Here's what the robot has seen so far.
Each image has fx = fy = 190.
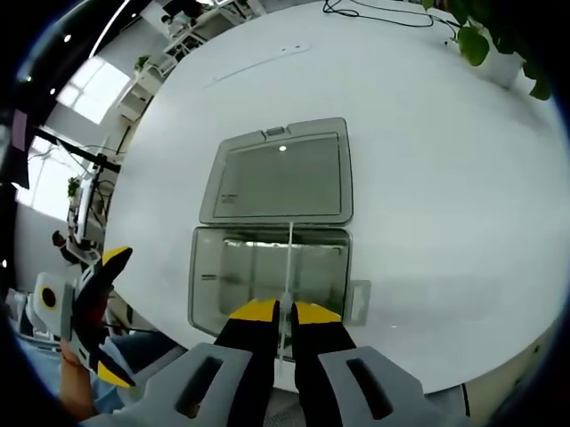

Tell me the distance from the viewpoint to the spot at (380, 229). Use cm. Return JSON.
{"value_cm": 16.6}
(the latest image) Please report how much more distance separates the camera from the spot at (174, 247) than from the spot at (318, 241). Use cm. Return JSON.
{"value_cm": 8.1}
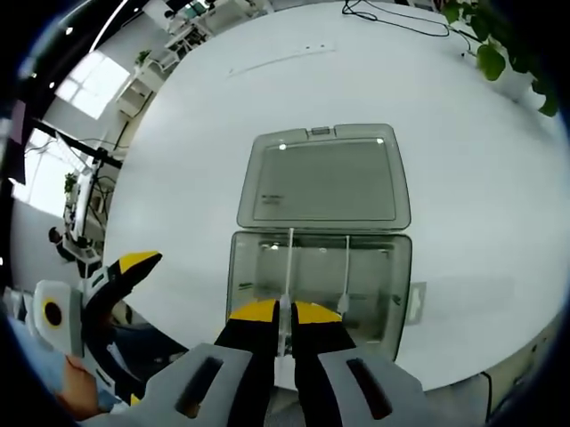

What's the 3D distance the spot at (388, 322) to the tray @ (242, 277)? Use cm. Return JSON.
{"value_cm": 15.9}
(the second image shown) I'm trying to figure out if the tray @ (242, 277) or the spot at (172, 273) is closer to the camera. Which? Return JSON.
{"value": "tray @ (242, 277)"}
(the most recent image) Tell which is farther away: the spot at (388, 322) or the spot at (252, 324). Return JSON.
{"value": "spot at (388, 322)"}
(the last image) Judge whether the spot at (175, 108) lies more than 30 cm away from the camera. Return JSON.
{"value": true}
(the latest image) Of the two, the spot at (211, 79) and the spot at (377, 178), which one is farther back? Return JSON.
{"value": "spot at (211, 79)"}
